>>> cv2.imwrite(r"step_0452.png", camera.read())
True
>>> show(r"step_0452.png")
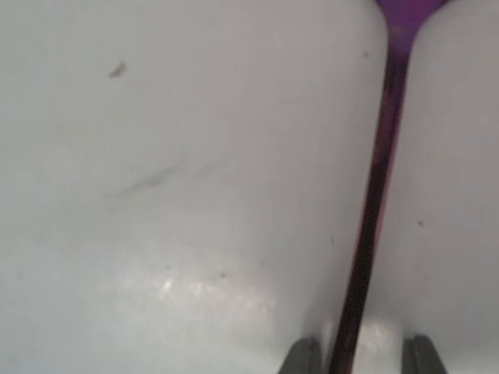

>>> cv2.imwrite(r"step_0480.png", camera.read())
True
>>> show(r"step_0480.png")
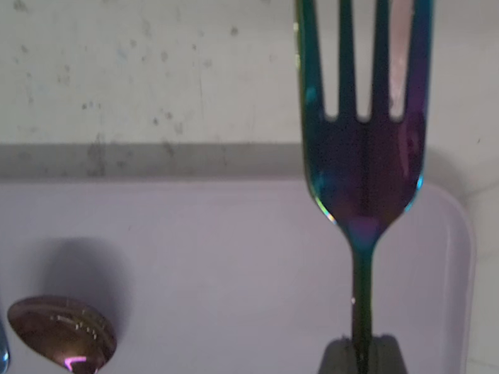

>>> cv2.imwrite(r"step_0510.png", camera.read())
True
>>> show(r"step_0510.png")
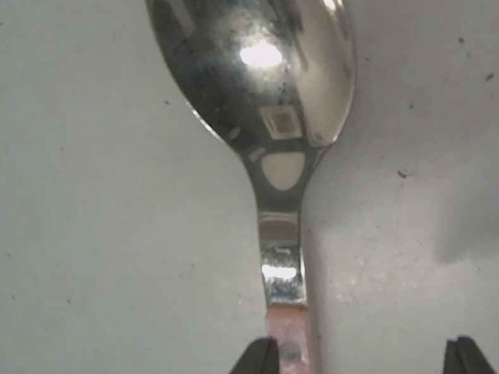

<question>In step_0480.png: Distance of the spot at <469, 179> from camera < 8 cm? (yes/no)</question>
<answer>No</answer>
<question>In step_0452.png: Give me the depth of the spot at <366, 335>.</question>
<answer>Relative to the camera, the spot at <366, 335> sits at a depth of 9.5 cm.</answer>
